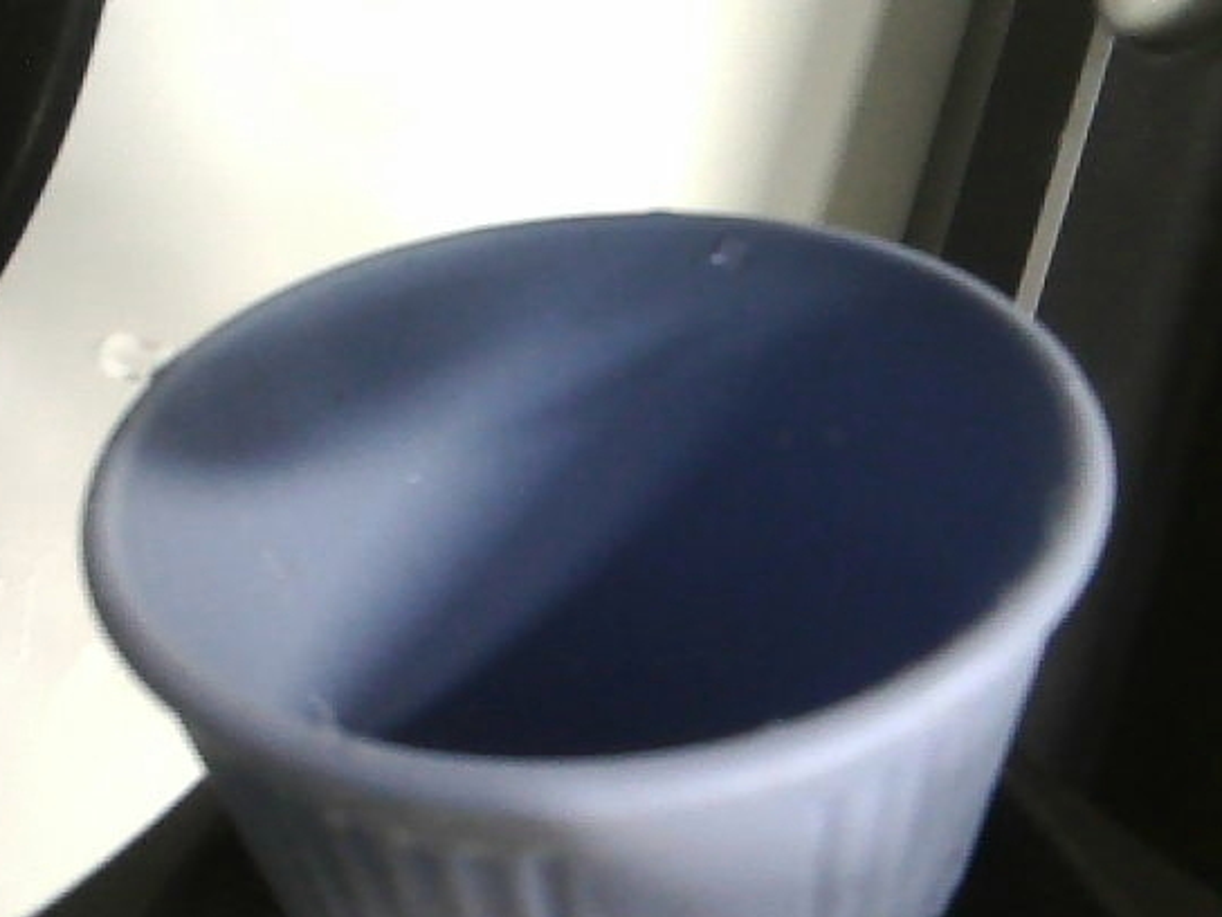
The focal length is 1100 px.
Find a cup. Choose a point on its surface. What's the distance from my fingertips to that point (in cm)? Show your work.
Where the fingertips would meet: pixel (627, 814), depth ≈ 11.7 cm
Cup: pixel (591, 583), depth ≈ 15.3 cm
Ahead = object depth − fingertip depth = 15.3 − 11.7 = 3.6 cm
Right of the fingertips ≈ -0.5 cm
Down from the fingertips ≈ -2.2 cm
Total distance = √(ahead² + right² + down²) = √(3.6² + (-0.5)² + (-2.2)²) = 4.2 cm
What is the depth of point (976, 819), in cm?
9.3
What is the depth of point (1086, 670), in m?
0.313
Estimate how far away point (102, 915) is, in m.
0.080
